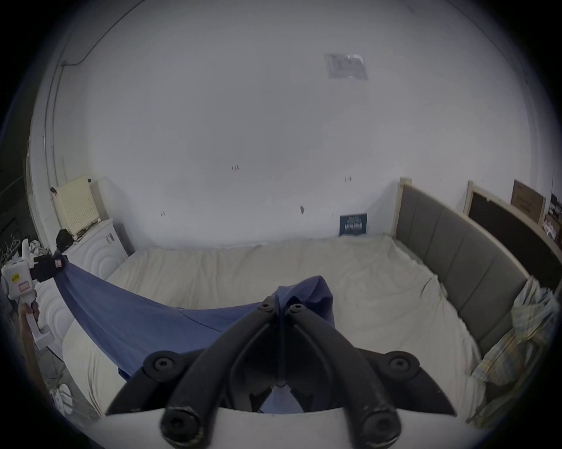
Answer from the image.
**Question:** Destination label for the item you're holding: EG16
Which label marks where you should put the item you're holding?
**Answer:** The item should go to the place labelled EG16.

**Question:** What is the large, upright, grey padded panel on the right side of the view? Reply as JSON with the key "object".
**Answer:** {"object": "headboard"}

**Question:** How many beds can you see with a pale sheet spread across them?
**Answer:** There is one bed with a pale sheet.

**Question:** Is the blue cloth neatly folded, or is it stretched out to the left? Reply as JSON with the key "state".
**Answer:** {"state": "stretched out to the left"}

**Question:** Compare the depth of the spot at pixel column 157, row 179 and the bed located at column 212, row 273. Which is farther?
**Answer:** spot at pixel column 157, row 179

